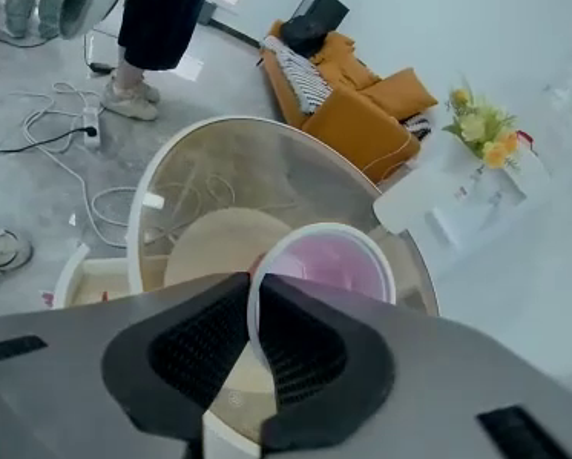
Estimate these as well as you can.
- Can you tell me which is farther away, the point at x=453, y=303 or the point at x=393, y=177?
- the point at x=393, y=177
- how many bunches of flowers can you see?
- Just one
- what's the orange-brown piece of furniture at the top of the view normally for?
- It's for sitting or lounging on.
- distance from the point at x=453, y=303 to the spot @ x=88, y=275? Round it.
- 135 centimeters
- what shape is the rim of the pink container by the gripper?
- Round
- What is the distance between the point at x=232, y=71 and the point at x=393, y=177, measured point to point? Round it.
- 149 centimeters
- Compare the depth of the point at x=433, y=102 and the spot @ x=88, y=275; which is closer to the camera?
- the spot @ x=88, y=275
